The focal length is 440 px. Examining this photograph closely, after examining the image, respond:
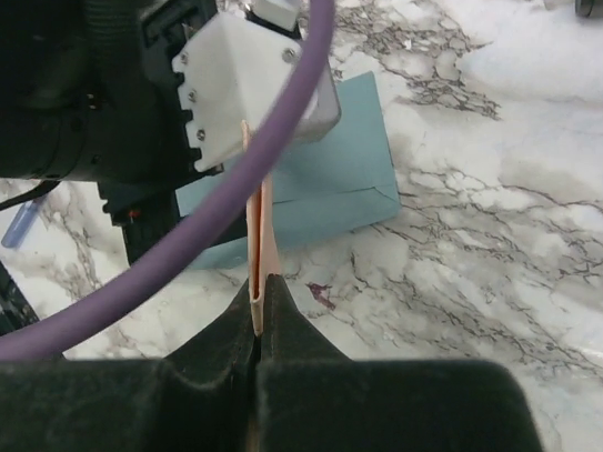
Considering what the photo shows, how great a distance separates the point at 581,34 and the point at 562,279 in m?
0.158

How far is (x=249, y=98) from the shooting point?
0.180 m

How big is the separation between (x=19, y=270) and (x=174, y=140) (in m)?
0.361

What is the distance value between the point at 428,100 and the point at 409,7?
8.2cm

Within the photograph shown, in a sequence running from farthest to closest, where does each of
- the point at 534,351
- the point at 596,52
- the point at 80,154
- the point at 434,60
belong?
1. the point at 434,60
2. the point at 596,52
3. the point at 534,351
4. the point at 80,154

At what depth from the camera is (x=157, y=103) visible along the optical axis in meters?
0.212

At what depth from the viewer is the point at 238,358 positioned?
0.079m

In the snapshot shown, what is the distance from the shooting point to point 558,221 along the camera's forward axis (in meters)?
0.266

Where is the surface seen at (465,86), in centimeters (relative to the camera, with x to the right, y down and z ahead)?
(11.4, -9.8, 30.7)

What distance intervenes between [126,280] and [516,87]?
289 mm

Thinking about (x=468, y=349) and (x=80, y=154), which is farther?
(x=468, y=349)

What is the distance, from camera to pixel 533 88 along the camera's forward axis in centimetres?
28.8

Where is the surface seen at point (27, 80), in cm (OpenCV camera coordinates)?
(-8.6, -4.6, 13.2)

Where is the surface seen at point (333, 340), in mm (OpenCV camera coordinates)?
(22, 80, 306)

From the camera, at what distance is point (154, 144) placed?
0.215 metres

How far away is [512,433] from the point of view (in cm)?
3.0

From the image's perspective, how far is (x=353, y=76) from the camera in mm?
344

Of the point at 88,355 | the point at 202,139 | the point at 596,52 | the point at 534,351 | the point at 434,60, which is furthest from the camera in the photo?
the point at 88,355

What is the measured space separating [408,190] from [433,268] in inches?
2.24

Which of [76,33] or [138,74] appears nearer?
[76,33]

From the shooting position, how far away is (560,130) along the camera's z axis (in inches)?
10.87

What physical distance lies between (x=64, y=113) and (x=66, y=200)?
326 millimetres
